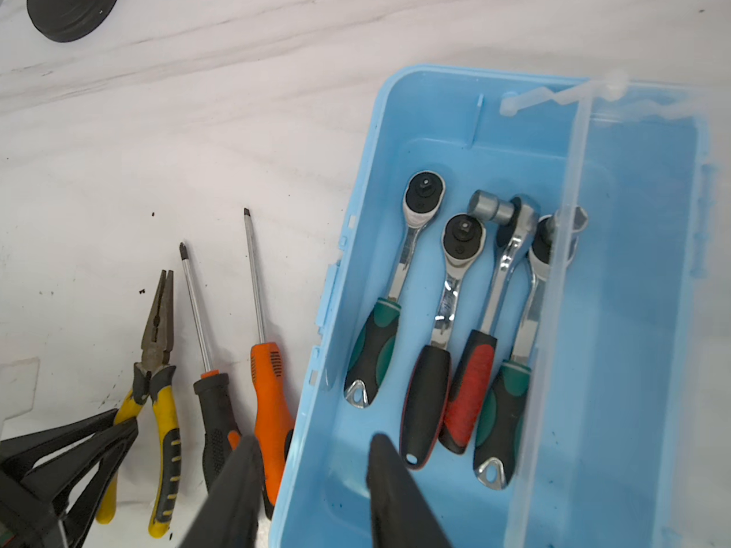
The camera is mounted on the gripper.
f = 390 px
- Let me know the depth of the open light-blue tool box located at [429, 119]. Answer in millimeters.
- Close to 262 mm.
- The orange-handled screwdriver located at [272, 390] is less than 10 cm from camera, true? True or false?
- False.
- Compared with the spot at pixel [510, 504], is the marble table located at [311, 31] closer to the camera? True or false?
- False.
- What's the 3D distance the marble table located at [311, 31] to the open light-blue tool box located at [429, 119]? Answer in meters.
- Straight line: 0.142 m.
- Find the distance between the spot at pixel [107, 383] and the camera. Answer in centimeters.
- Around 29.4 cm.
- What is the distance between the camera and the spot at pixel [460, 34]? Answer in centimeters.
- The camera is 29.7 cm from the spot at pixel [460, 34].
